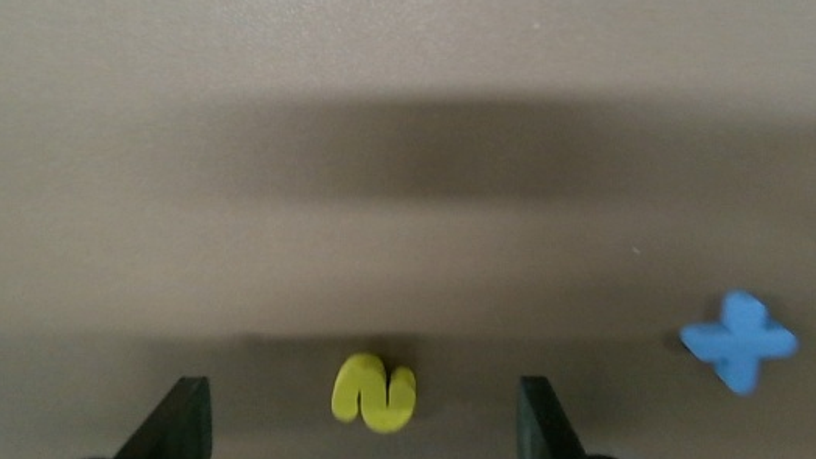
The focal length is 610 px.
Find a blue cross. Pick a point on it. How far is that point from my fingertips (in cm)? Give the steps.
Where the fingertips would meet: pixel (364, 396), depth: about 16.4 cm
Blue cross: pixel (745, 336), depth: about 17.4 cm
Ahead = object depth - fingertip depth = 17.4 - 16.4 = 1.0 cm
Right of the fingertips: about 11.0 cm
Down from the fingertips: about -1.3 cm
Distance = sqrt(ahead^2 + right^2 + down^2) = sqrt(1.0^2 + 11.0^2 + (-1.3)^2) = 11.1 cm
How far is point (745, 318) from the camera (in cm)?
17.3
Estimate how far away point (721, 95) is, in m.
0.17
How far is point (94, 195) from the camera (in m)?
0.17
